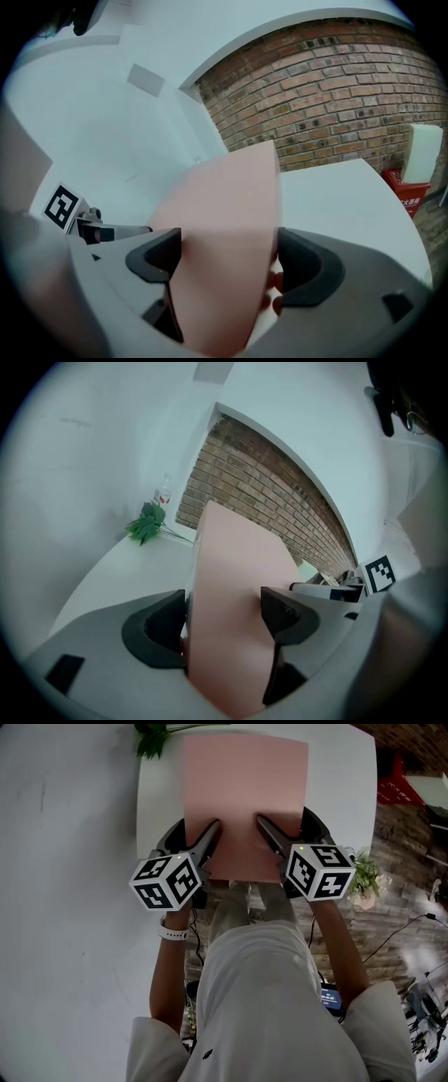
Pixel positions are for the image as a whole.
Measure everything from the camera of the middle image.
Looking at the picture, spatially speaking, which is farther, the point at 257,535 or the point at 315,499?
the point at 315,499

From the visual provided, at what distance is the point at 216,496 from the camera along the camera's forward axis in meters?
0.675

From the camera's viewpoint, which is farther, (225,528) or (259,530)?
(259,530)

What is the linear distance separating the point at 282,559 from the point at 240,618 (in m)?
0.110

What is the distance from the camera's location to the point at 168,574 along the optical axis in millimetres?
281

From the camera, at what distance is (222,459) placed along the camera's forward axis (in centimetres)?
56.0

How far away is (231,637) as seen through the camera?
0.199 ft

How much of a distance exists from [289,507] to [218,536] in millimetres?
883

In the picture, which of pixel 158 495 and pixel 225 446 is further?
pixel 225 446

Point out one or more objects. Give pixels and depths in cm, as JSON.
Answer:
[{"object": "folder", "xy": [238, 599], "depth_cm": 8.4}]

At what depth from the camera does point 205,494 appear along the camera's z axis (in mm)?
662

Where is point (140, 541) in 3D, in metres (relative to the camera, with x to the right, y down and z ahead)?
(-0.287, 0.007, 0.310)

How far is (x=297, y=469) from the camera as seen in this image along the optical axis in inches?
23.92

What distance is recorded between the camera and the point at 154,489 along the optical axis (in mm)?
360

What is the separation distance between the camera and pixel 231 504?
0.713 m

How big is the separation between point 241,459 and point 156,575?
29.49 inches

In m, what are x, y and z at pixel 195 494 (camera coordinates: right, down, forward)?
(-0.183, -0.307, 0.651)

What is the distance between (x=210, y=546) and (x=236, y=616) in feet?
0.223
